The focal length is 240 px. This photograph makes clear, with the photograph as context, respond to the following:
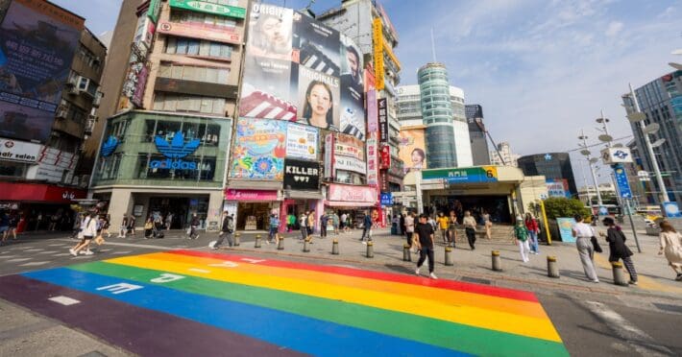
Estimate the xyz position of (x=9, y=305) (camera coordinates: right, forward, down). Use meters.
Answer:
(-6.91, 4.98, 2.65)

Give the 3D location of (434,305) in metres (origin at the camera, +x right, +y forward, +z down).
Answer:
(2.07, 5.28, 2.81)

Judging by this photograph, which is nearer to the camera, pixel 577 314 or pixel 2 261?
pixel 577 314

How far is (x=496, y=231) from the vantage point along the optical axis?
1669 centimetres

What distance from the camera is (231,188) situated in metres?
23.2

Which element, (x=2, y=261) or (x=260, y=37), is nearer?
(x=2, y=261)

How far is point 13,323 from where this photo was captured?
4156 millimetres

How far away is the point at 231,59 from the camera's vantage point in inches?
1065

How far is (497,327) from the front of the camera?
429 cm

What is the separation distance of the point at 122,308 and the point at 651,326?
10.0m

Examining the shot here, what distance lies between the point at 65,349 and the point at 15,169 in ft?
102

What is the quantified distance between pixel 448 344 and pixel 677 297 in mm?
6916

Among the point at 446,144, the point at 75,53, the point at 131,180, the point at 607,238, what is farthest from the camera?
the point at 446,144

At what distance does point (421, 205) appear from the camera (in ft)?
53.8

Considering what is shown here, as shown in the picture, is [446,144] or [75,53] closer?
[75,53]

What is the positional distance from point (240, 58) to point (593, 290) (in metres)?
32.5

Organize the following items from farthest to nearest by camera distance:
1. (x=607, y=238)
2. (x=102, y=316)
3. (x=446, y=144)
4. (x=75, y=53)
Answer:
(x=446, y=144)
(x=75, y=53)
(x=607, y=238)
(x=102, y=316)

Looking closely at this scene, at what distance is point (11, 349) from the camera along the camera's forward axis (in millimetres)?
3338

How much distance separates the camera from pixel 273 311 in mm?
4801

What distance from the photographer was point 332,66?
32.9m

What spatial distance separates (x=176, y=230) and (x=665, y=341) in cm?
2895

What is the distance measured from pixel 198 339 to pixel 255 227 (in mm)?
23366

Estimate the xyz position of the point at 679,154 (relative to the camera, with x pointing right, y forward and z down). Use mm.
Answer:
(79448, 56094, -5522)
